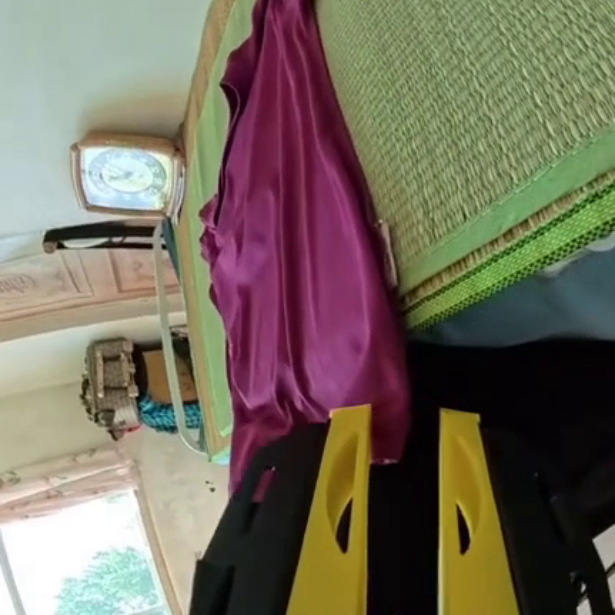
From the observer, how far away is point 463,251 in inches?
6.24

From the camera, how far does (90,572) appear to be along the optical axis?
8.623 feet

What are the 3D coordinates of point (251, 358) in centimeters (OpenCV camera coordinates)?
(-6.8, 6.0, 48.7)

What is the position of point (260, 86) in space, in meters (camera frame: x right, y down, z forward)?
(-0.067, -0.270, 0.470)

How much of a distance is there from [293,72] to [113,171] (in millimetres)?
1085

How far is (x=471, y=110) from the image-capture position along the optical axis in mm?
155

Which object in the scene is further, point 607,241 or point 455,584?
point 607,241

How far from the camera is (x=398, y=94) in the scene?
0.672 feet

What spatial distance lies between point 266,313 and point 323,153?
0.649 ft

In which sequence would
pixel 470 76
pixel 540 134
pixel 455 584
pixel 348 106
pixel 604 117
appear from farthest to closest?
pixel 348 106, pixel 470 76, pixel 540 134, pixel 604 117, pixel 455 584

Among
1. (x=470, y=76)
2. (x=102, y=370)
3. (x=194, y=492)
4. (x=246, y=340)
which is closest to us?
(x=470, y=76)

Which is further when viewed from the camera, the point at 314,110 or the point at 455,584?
the point at 314,110

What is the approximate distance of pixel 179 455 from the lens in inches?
121.90

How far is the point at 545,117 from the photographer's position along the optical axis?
119 mm

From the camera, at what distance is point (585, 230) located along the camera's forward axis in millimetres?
107

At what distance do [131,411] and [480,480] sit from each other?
2809 millimetres

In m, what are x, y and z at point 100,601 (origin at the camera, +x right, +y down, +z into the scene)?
(-1.909, 2.225, 2.562)

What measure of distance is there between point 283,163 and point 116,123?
40.44 inches

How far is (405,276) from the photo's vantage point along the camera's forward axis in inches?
7.72

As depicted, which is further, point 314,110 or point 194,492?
point 194,492

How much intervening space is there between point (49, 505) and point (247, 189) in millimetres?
3274

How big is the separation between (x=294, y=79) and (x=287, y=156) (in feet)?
0.24

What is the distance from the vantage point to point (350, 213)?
240 mm
